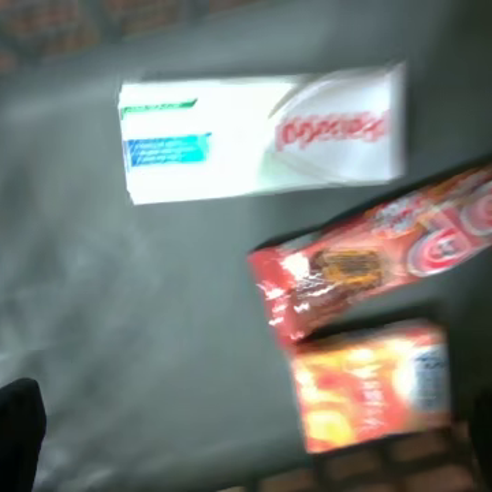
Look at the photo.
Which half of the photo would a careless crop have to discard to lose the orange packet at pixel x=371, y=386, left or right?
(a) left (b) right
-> (b) right
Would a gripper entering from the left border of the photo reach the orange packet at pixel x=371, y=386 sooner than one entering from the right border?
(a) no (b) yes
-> (a) no
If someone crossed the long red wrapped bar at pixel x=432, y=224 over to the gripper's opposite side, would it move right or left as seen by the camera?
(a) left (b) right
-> (a) left
